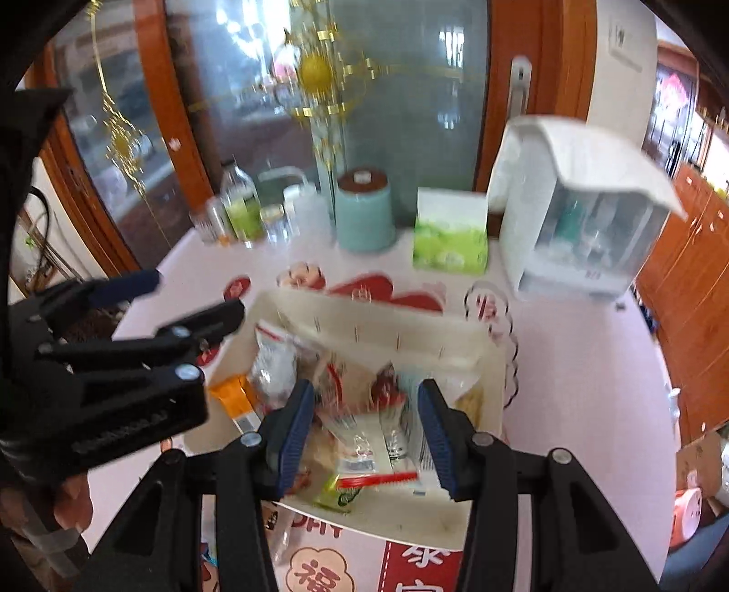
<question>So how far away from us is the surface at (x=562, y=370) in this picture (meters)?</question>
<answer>0.340 m</answer>
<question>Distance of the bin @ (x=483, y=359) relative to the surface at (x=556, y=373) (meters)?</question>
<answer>0.139 m</answer>
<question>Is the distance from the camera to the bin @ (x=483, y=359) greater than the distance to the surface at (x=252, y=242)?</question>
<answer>nope</answer>
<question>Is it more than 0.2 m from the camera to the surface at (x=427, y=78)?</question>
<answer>yep</answer>
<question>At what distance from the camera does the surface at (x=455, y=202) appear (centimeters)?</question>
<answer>43.7 cm</answer>
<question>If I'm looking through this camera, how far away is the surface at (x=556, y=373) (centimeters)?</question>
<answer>34.0 cm</answer>
